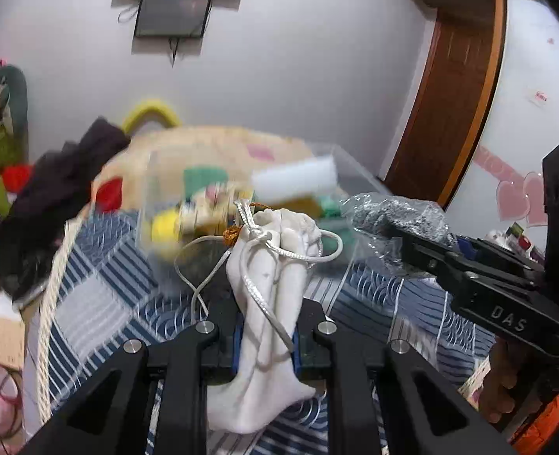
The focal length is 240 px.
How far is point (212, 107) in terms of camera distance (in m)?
1.328

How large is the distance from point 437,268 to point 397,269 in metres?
0.032

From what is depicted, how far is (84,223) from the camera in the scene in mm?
236

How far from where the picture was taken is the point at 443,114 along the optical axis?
153.8 centimetres

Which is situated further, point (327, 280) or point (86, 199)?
point (86, 199)

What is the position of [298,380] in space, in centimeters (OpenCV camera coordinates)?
(0.7, 5.1, 6.9)

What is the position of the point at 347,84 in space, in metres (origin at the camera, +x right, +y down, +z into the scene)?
(0.533, -1.085, 1.555)

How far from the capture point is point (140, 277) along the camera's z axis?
8.07 inches

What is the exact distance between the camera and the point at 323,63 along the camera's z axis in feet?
4.538

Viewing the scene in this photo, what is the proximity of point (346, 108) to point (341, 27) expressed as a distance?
26.25 inches

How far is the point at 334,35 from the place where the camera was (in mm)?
1250

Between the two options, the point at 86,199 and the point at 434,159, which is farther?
the point at 434,159

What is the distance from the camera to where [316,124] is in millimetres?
1703

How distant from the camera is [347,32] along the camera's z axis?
125.2cm

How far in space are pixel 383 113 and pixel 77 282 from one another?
231.5cm

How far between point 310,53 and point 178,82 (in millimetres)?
882

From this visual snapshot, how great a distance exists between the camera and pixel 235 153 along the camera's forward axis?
68.4 cm

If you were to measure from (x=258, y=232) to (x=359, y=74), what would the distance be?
1.955 meters

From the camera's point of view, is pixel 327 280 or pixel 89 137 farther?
pixel 89 137

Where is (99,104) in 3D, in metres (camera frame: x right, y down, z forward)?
(-1.056, -0.722, 0.977)

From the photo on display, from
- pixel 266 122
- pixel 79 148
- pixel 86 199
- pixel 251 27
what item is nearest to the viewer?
pixel 86 199

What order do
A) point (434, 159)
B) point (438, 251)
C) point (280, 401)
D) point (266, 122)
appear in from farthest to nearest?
point (434, 159) > point (266, 122) > point (438, 251) > point (280, 401)

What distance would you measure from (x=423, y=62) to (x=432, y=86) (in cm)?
27.9
